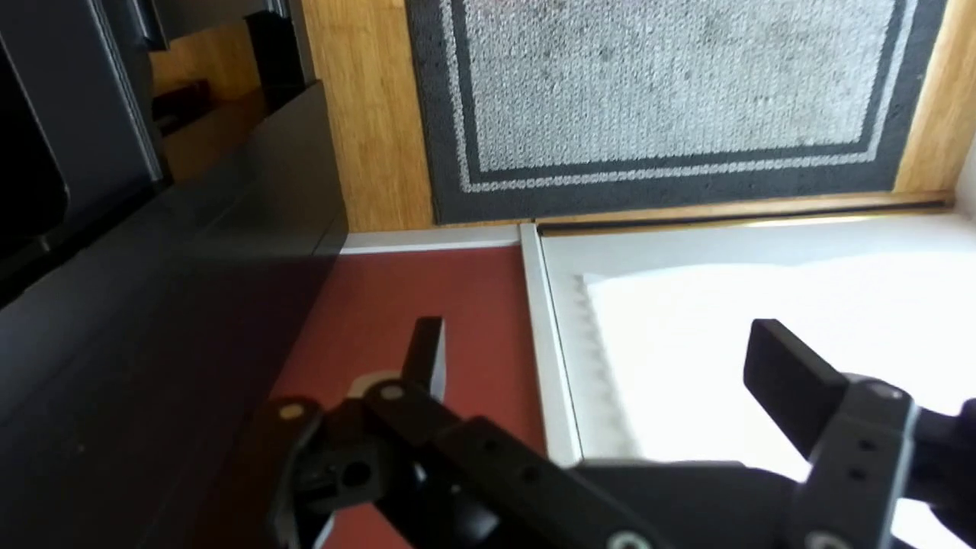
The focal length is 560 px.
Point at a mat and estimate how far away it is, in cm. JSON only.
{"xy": [670, 91], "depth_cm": 121.4}
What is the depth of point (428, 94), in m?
1.24
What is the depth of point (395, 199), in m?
1.38
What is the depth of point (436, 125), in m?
1.28
